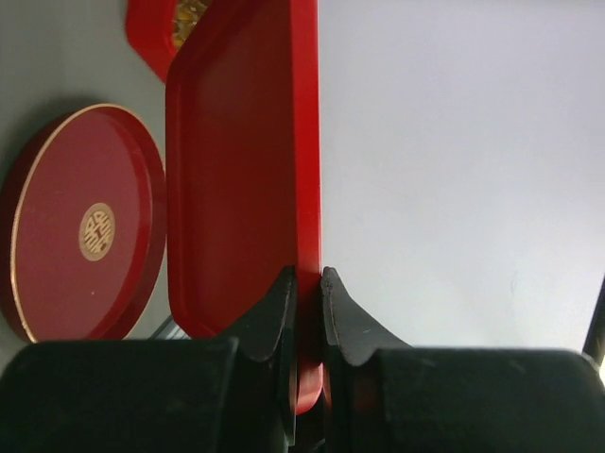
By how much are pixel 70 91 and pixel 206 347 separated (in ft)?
1.446

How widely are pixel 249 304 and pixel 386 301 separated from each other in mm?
763

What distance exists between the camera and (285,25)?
0.433 feet

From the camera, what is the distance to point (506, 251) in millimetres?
840

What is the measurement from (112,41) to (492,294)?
886mm

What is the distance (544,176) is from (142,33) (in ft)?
2.655

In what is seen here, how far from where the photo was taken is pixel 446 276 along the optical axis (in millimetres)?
865

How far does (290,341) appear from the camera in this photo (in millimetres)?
90

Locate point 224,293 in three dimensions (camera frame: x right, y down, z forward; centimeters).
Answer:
(-4.5, 3.6, 20.0)

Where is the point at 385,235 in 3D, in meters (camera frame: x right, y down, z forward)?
(0.179, 0.019, 0.851)

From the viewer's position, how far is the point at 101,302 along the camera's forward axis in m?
0.472

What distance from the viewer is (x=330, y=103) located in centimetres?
78.7

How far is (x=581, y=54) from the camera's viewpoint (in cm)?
73.0

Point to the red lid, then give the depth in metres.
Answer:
(242, 171), 0.176 metres

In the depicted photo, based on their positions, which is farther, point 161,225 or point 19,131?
point 161,225

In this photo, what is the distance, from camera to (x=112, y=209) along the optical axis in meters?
0.473

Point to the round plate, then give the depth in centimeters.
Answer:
[58,273], 38.4 centimeters

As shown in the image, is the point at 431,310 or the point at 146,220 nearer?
the point at 146,220
